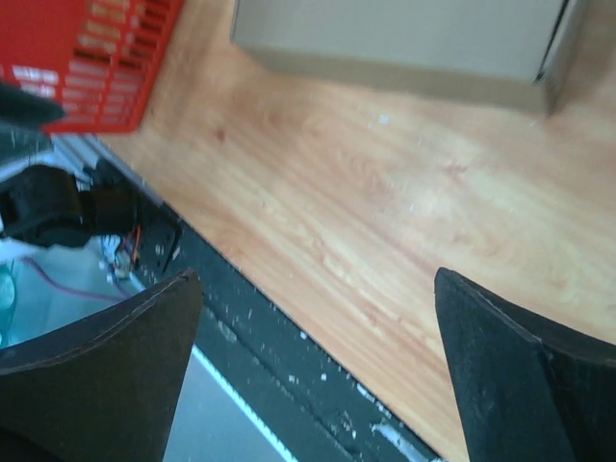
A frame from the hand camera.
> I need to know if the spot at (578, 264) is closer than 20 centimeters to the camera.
no
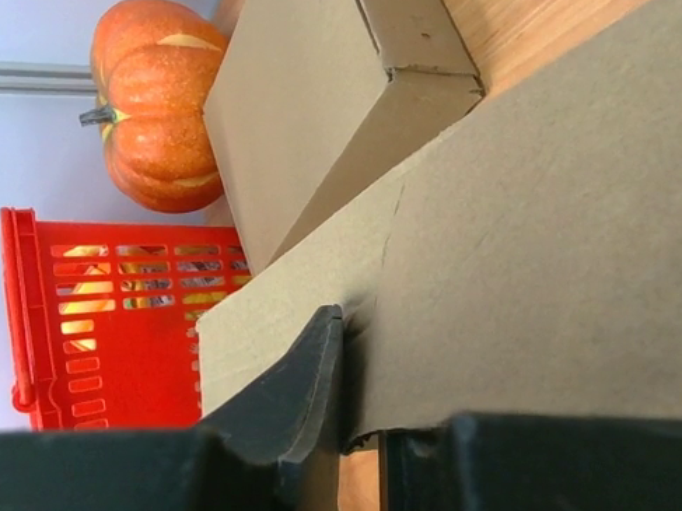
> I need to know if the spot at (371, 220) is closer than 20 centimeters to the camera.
yes
